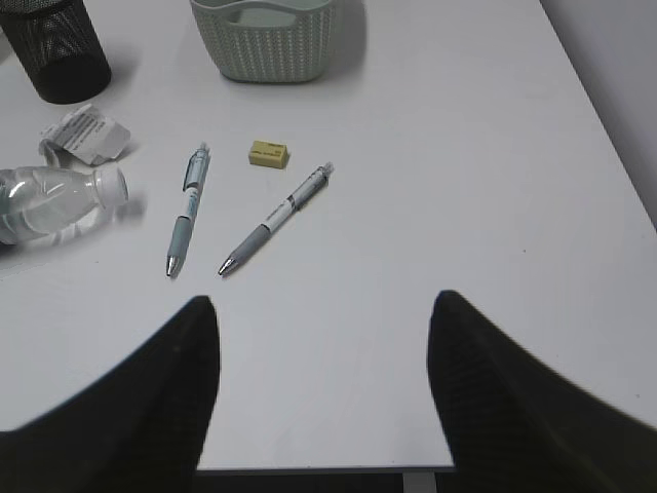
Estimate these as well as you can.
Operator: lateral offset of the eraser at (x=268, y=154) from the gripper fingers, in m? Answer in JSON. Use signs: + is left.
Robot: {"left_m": 0.046}
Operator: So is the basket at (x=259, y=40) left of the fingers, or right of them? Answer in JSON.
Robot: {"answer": "left"}
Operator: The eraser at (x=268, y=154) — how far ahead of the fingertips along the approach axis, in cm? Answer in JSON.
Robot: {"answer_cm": 34.9}
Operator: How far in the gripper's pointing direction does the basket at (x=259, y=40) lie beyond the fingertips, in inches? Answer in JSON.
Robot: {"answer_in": 16.6}
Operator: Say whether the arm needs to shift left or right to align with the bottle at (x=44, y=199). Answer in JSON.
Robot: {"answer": "left"}
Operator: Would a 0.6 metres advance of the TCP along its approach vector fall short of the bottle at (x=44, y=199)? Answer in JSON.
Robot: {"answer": false}
